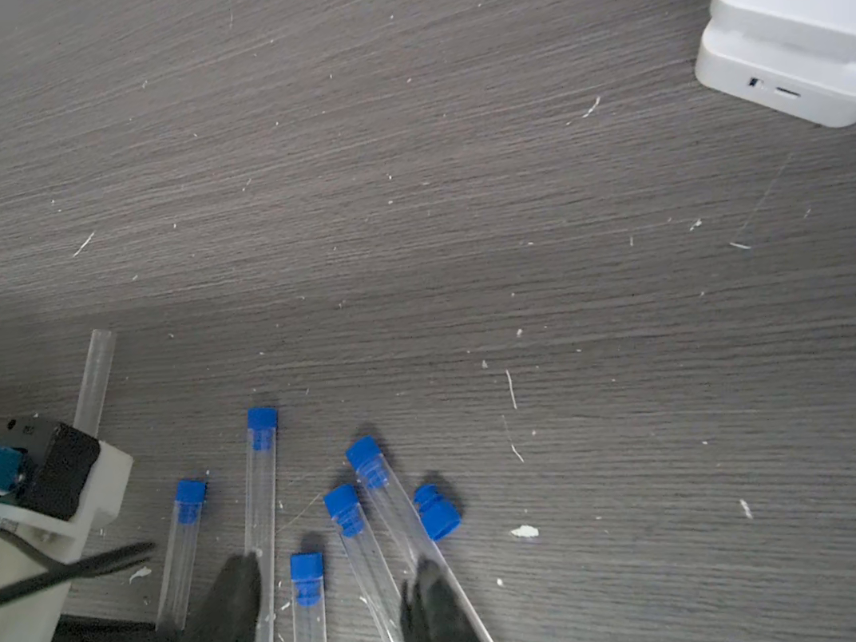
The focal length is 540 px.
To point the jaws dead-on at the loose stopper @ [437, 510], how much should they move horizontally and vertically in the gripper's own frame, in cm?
Right 3.8 cm and down 10.5 cm
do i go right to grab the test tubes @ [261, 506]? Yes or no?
No
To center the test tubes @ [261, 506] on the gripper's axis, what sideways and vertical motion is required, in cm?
Left 4.8 cm and down 14.0 cm
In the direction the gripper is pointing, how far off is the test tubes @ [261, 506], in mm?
140 mm
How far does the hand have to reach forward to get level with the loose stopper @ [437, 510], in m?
0.107 m
